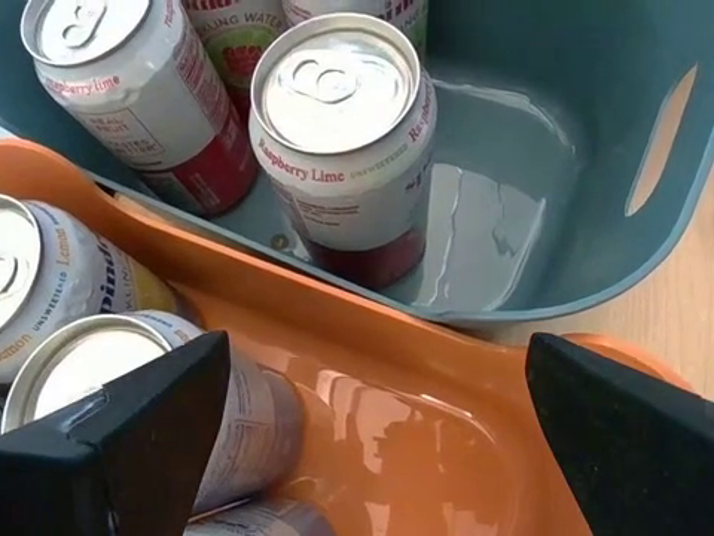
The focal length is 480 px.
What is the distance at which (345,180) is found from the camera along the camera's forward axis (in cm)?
15.3

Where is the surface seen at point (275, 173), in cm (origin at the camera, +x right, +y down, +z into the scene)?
(-2.7, -3.2, 16.0)

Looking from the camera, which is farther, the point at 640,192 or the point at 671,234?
the point at 640,192

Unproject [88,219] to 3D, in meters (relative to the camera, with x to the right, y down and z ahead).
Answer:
(-0.113, -0.020, 0.194)

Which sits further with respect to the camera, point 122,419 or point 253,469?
point 253,469

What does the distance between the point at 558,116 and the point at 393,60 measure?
0.156 metres

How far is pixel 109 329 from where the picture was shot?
5.31 inches

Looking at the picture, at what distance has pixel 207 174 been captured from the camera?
0.240m

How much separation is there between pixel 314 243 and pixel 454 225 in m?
0.092

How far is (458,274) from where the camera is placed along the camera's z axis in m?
0.253

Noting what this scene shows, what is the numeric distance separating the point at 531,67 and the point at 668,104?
9.7cm

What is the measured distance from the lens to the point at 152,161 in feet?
0.714

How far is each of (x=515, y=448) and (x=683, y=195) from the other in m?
0.135

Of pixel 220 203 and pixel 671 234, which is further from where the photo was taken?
pixel 220 203

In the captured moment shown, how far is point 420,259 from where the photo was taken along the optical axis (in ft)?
0.834

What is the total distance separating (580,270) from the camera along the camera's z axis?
0.612 ft

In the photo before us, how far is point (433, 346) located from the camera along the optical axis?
0.578 feet
